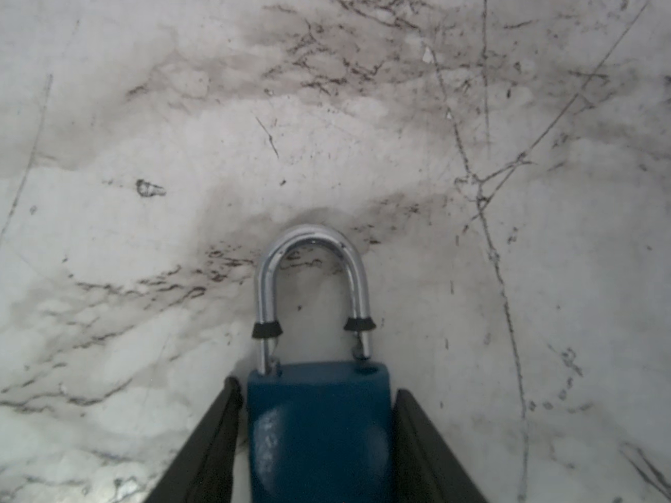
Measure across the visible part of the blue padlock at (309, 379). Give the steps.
Real size ≈ 3.6 cm
Edge pixels: (247, 382), (388, 376)
Size in the image = √((388 − 247)² + (382 − 376)²) = 141 px
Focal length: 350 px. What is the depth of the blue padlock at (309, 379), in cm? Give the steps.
Depth = focal length × real size / size in the image = 350 × 3.6 / 141 = 8.9 cm
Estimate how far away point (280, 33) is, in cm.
10.8
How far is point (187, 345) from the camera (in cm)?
9.9
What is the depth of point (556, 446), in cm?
10.1
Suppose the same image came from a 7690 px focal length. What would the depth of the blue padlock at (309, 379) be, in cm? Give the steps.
Depth = focal length × real size / size in the image = 7690 × 3.6 / 141 = 196.3 cm
